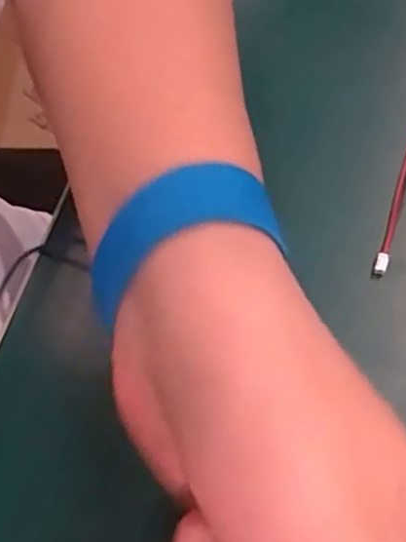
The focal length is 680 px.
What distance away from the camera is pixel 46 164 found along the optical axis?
725 millimetres

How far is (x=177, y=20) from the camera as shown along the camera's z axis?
22.1 centimetres

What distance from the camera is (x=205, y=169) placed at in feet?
0.53

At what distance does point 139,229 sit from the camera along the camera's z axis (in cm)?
16.5

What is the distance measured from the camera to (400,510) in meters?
0.14

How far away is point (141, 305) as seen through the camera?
160 millimetres

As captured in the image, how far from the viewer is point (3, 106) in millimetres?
775

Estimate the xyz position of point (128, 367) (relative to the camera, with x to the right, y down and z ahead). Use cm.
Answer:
(-1.8, 2.3, 17.1)

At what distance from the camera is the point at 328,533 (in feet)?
0.43

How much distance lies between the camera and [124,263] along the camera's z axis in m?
0.17
